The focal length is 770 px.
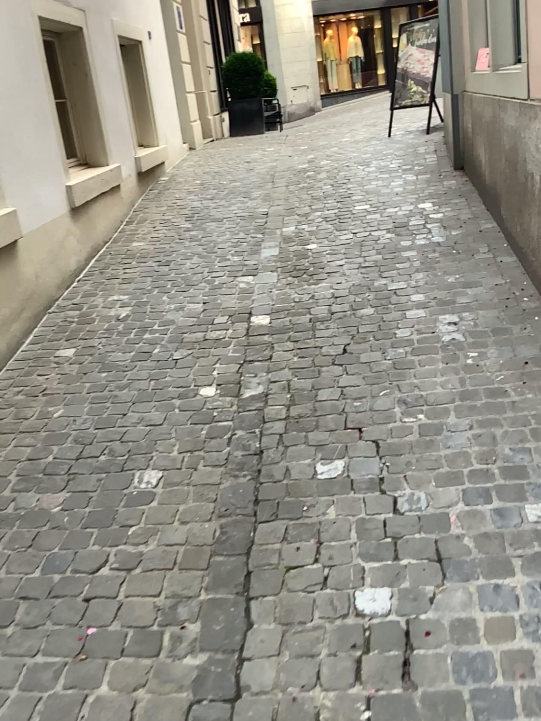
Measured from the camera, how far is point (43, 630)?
209 centimetres

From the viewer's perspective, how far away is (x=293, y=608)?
2066mm

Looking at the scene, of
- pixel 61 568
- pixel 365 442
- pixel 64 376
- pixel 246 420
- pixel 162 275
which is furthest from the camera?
pixel 162 275

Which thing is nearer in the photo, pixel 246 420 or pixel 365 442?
pixel 365 442

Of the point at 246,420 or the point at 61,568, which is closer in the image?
the point at 61,568

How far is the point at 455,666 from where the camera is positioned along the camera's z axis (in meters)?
1.80

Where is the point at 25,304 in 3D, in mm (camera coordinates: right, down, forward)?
(-1294, -296, 4020)

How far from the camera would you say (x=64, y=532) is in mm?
2481

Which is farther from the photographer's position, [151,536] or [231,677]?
[151,536]

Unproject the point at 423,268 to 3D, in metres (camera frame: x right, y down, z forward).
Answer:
(0.85, -0.51, 4.25)

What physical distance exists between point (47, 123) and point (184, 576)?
346cm

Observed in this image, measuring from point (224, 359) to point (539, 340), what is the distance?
138 cm

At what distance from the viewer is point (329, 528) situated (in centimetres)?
234

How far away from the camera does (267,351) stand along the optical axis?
3.58 meters

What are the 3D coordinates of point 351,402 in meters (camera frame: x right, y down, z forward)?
(0.31, 0.16, 3.02)

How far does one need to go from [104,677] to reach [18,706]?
0.68 ft

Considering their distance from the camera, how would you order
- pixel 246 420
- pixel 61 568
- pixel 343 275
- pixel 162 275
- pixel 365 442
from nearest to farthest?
pixel 61 568, pixel 365 442, pixel 246 420, pixel 343 275, pixel 162 275

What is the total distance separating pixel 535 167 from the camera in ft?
11.0

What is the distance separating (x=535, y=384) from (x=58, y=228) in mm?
3103

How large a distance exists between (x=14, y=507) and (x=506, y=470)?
64.1 inches

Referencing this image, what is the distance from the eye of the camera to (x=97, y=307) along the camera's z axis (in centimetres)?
435

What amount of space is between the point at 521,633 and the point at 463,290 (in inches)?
89.8

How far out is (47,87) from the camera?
15.8ft
